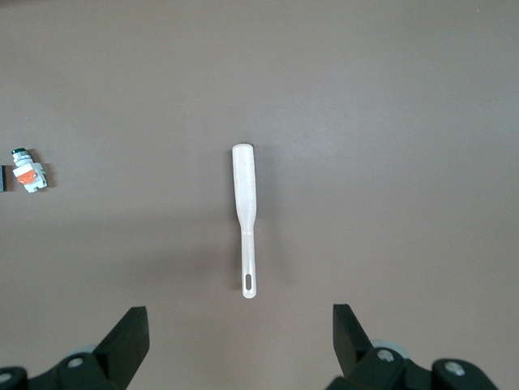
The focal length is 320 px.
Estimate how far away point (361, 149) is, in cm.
61.2
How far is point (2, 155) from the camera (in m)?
0.614
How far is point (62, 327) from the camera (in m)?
0.648
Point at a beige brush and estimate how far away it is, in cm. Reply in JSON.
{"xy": [246, 203], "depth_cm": 57.1}
